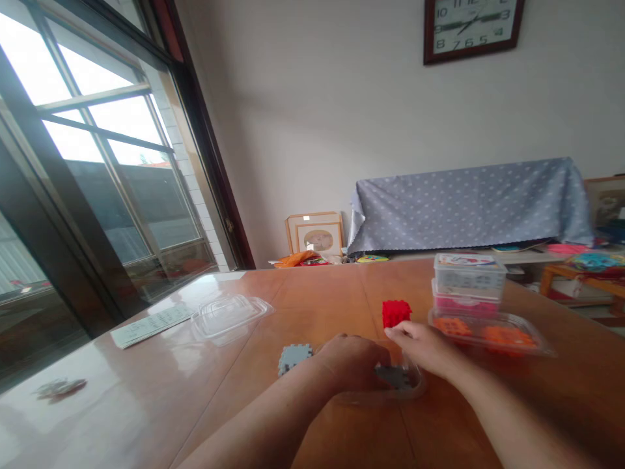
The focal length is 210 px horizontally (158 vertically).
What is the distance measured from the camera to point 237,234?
1.70 meters

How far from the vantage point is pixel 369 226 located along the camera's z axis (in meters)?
1.49

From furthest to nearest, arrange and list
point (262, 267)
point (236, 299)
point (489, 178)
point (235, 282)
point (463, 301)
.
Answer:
point (262, 267) > point (489, 178) > point (235, 282) > point (236, 299) > point (463, 301)

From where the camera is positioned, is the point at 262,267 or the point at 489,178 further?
the point at 262,267

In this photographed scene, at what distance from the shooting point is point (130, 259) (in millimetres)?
2251

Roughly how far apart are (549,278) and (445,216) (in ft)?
2.60

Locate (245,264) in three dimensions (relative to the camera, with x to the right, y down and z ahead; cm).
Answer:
(-56.5, 34.3, 177.5)

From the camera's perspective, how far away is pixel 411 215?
4.716 feet

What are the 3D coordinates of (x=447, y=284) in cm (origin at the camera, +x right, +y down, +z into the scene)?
(29.0, 14.4, 43.2)

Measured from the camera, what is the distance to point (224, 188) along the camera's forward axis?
1531 mm

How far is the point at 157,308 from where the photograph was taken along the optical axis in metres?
0.81

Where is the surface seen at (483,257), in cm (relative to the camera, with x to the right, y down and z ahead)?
(37.6, 6.7, 43.9)

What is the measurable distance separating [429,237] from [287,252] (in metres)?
1.21

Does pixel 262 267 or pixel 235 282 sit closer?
pixel 235 282

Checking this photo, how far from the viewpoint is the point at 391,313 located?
1.394 ft

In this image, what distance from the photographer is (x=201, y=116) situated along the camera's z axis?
1.37 meters

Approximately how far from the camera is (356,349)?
0.939 feet

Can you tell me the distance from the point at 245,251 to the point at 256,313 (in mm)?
1294

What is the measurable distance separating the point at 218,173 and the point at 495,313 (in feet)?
5.53

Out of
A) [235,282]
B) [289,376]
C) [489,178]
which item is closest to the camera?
[289,376]

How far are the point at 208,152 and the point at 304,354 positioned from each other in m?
1.61

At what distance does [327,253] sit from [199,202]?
3.711ft
